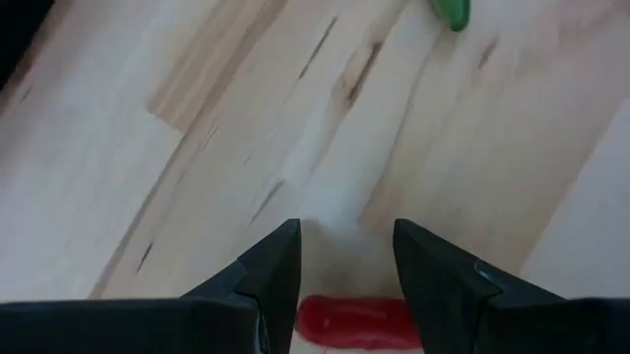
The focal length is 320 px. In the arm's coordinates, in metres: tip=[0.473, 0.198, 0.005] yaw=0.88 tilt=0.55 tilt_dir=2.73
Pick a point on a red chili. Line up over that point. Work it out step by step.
Red chili: pixel (368, 324)
Where the gripper would land: (348, 235)
Error right in the picture ≈ 0.006 m
Error up in the picture ≈ -0.028 m
Picture right, in the arm's axes = (cos(yaw), sin(yaw)) = (cos(0.88), sin(0.88)) = (0.637, 0.771)
Picture up, in the arm's axes = (-sin(yaw), cos(yaw)) = (-0.771, 0.637)
Move = error right × picture right + error up × picture up = 0.006 × (0.637, 0.771) + (-0.028) × (-0.771, 0.637) = (0.025, -0.013) m
Goal = tip + move = (0.473, 0.198) + (0.025, -0.013) = (0.498, 0.185) m
Distance to move = √(0.025² + (-0.013)²) = 0.028 m
Lined up before moving (within 0.02 m)? 0.028 ≥ 0.02, so no
